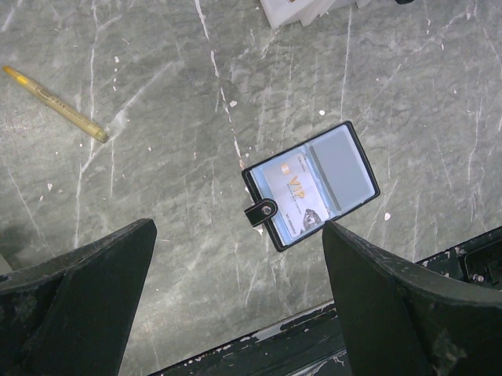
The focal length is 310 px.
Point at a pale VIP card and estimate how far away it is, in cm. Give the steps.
Position in the image: (296, 196)
Edges: (282, 161), (310, 228)
Apparent span = sqrt((310 - 282)^2 + (228 - 161)^2) = 73 px
True span: about 8.4 cm
Distance = focal length * true span / apparent span = 310 * 8.4 / 73 = 35.7 cm
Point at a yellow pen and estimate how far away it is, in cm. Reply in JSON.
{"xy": [65, 110], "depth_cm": 29.4}
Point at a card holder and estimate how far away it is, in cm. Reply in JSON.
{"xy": [311, 184], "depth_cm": 36.1}
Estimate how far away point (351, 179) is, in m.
0.38
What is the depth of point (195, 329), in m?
0.33
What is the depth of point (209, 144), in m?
0.34
